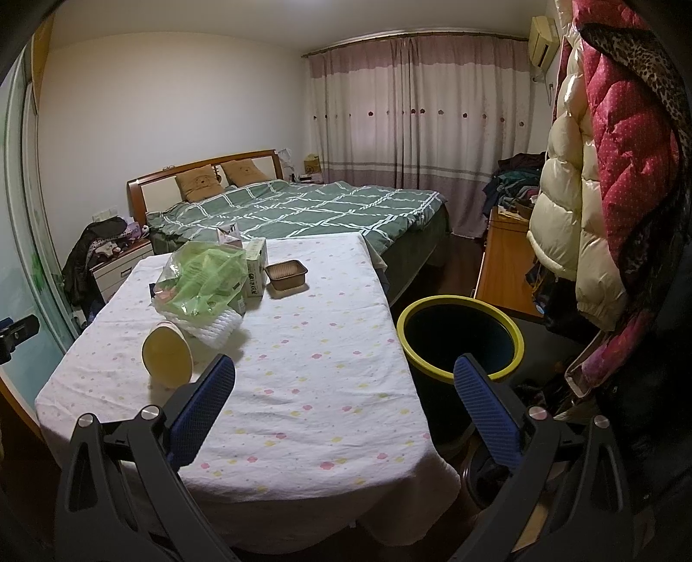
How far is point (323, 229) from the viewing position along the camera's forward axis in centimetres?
133.1

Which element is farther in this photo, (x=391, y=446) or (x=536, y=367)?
(x=536, y=367)

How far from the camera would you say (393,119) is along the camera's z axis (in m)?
2.771

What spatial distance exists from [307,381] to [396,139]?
326.2cm

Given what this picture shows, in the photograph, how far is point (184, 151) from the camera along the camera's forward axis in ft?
6.932

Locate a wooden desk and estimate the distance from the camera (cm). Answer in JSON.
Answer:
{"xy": [501, 268], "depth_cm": 90.6}

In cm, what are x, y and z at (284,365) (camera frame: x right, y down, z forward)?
(-7.3, 10.2, 31.2)

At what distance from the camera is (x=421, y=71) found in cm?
229.0

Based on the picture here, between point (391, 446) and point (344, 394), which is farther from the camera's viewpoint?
point (344, 394)

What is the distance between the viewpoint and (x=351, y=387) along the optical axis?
281 millimetres

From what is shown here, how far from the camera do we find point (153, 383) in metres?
0.270

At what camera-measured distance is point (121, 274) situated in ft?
5.096

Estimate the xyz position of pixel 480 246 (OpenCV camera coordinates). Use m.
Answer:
(1.533, -0.416, 2.687)

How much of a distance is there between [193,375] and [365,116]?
11.498 ft

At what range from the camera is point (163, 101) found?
169.4 centimetres

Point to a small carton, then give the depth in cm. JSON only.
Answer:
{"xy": [255, 272], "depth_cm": 43.8}

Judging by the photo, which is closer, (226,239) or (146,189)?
(226,239)

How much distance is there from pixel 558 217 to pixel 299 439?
54.0 cm

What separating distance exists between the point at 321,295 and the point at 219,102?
9.958 ft

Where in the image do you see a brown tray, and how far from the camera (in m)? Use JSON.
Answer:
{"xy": [285, 274], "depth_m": 0.479}
